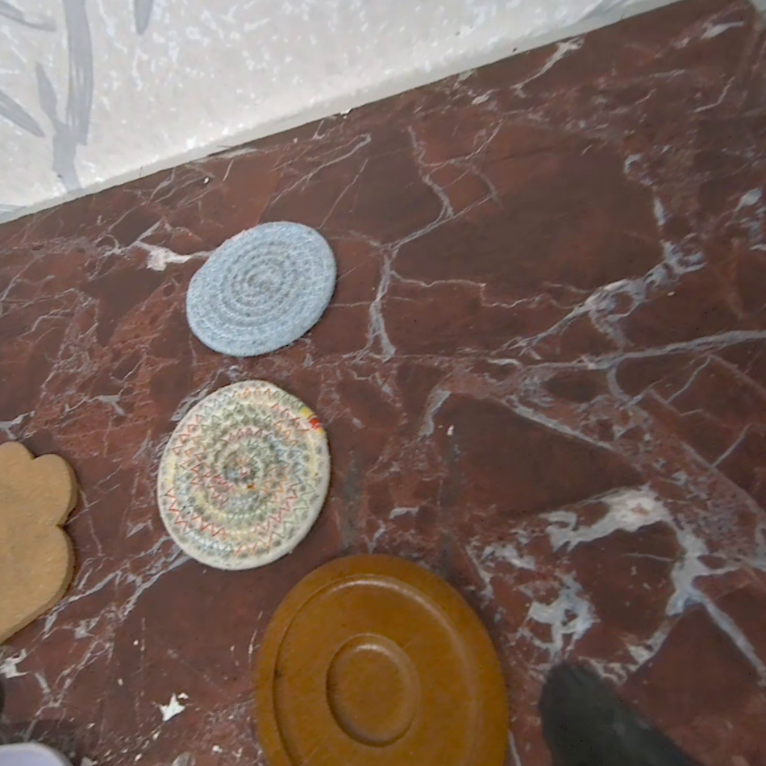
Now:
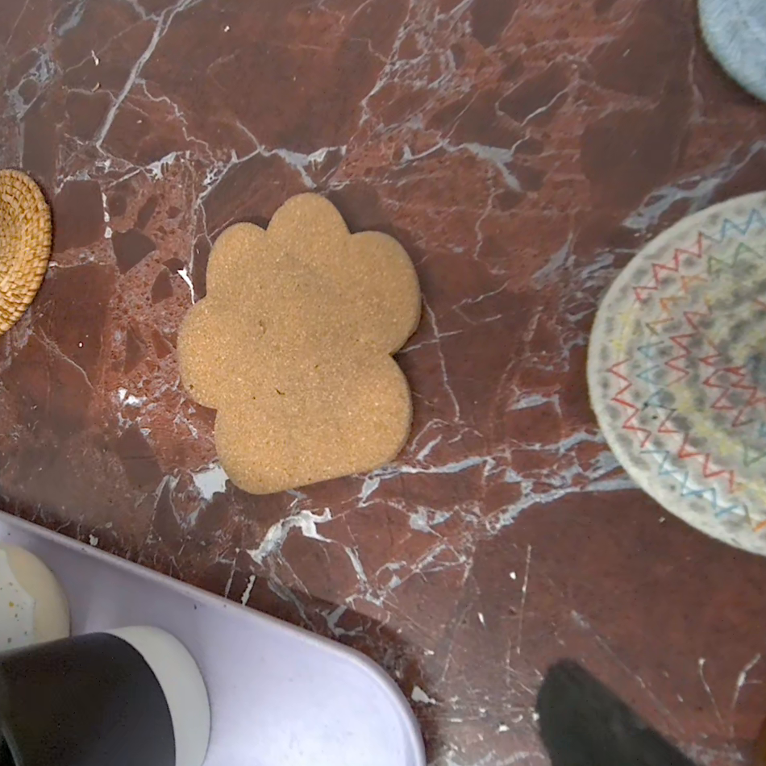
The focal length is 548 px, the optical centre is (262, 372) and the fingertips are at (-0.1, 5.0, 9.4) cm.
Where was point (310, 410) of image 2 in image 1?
[7, 579]
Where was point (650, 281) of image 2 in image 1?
[179, 443]
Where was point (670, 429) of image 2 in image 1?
[195, 516]
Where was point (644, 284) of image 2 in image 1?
[177, 445]
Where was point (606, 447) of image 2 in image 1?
[172, 539]
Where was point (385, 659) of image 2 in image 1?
[63, 747]
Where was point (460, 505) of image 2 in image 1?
[104, 609]
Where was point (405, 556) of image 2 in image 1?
[73, 661]
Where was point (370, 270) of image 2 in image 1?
[44, 477]
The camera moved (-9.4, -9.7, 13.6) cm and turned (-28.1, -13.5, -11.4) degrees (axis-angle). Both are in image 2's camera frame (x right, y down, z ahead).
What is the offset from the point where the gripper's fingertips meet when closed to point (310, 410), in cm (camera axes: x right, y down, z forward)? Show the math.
Same point in image 1: (7, 579)
Lens distortion: small
With the camera's turn undone = (7, 579) rotated by (28.1, 13.5, 11.4) degrees = (153, 261)
Disparity in x = 153 - 310 = -157 px
Pixels from centre = 153 - 262 = -109 px
Depth = (focal length · move right - pixels from centre · move ahead) / disparity = (548 · (-9.4) - (-109) · 13.6) / (-157) = (-5151.2 - (-1482.4)) / (-157) = -3668.8 / (-157) = 23.4 cm
Right of the camera = (x - centre x) · depth / focal length = (310 - 262) · 23.4 / 548 = 2.0 cm
Down from the camera = (y - centre y) · depth / focal length = (410 - 372) · 23.4 / 548 = 1.6 cm
Offset = (right, down, depth) - fingertips = (2.0, 1.6, 23.4) - (-0.1, 5.0, 9.4) = (2.1, -3.4, 14.0) cm
If I closed now, would that point be between the fingertips? no
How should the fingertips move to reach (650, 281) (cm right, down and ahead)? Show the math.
Same point in image 1: (179, 443)
Lens distortion: small
With the camera's turn undone = (179, 443) rotated by (28.1, 13.5, 11.4) degrees = (325, 160)
Disparity in x = 325 - 650 = -325 px
Pixels from centre = 325 - 262 = 63 px
Depth = (focal length · move right - pixels from centre · move ahead) / disparity = (548 · (-9.4) - 63 · 13.6) / (-325) = (-5151.2 - 856.8) / (-325) = -6008 / (-325) = 18.5 cm
Right of the camera ≈ 13.2 cm
Down from the camera ≈ -2.9 cm
Offset = (right, down, depth) - fingertips = (13.2, -2.9, 18.5) - (-0.1, 5.0, 9.4) = (13.3, -7.9, 9.1) cm
If I closed now, would that point be between the fingertips? no
